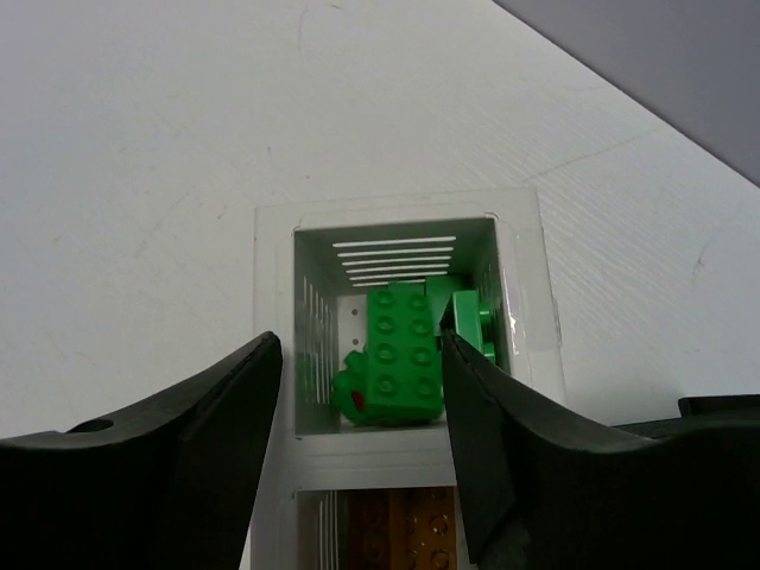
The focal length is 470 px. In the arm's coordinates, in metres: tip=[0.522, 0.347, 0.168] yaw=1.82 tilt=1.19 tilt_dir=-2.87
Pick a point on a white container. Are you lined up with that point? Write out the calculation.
White container: at (483, 236)
Spot straight below the gripper: (372, 363)
Offset right in the picture ≈ 0.045 m
Offset up in the picture ≈ 0.048 m
Picture right, in the arm's axes = (cos(yaw), sin(yaw)) = (cos(1.82), sin(1.82)) = (-0.247, 0.969)
Picture up, in the arm's axes = (-sin(yaw), cos(yaw)) = (-0.969, -0.247)
Move = offset right × picture right + offset up × picture up = 0.045 × (-0.247, 0.969) + 0.048 × (-0.969, -0.247) = (-0.058, 0.032) m
Goal = tip + move = (0.522, 0.347) + (-0.058, 0.032) = (0.464, 0.379) m
Length of the move = √((-0.058)² + 0.032²) = 0.066 m
Lined up (within 0.02 m)? 0.066 ≥ 0.02, so no
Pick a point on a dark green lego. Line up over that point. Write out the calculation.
Dark green lego: at (405, 385)
Spot straight below the gripper: (372, 363)
Offset right in the picture ≈ 0.013 m
Offset up in the picture ≈ -0.009 m
Picture right, in the arm's axes = (cos(yaw), sin(yaw)) = (cos(1.82), sin(1.82)) = (-0.247, 0.969)
Picture up, in the arm's axes = (-sin(yaw), cos(yaw)) = (-0.969, -0.247)
Move = offset right × picture right + offset up × picture up = 0.013 × (-0.247, 0.969) + (-0.009) × (-0.969, -0.247) = (0.006, 0.015) m
Goal = tip + move = (0.522, 0.347) + (0.006, 0.015) = (0.528, 0.362) m
Length of the move = √(0.006² + 0.015²) = 0.016 m
Already lined up (within 0.02 m)? 0.016 < 0.02, so yes
